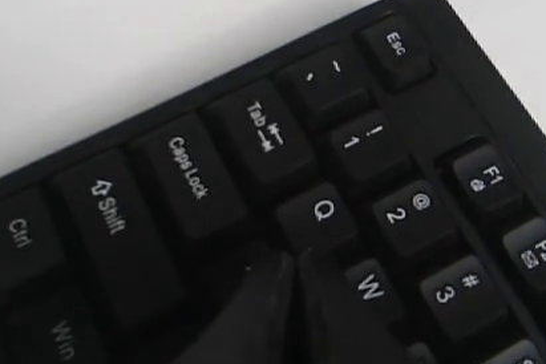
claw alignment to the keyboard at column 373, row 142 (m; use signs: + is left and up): -0.019, 0.023
